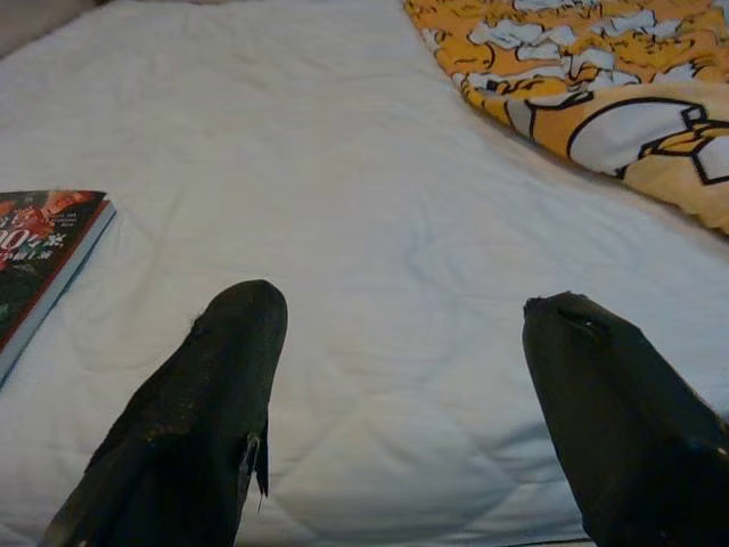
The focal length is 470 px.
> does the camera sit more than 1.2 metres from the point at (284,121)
No
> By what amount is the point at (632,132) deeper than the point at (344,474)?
0.154 metres
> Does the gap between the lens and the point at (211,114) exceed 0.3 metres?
Yes
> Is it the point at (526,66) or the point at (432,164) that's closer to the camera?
The point at (432,164)
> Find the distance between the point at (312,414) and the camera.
0.299 metres
